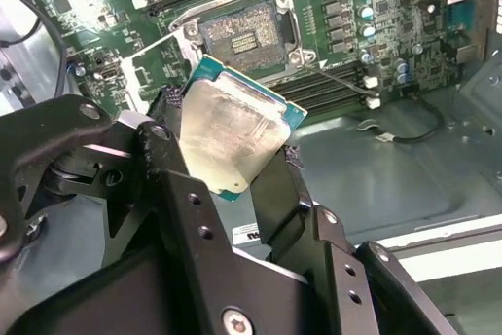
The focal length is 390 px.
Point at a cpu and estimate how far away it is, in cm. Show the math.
Pixel: (234, 137)
Opposite edges: (181, 106), (271, 157)
Apparent span = √((271 − 181)² + (157 − 106)²) = 103 px
Actual span ≈ 4.1 cm
Distance = focal length × actual span / apparent span = 390 × 4.1 / 103 = 15.5 cm
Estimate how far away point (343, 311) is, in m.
0.079
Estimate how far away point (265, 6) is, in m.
0.283
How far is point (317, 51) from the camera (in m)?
0.305
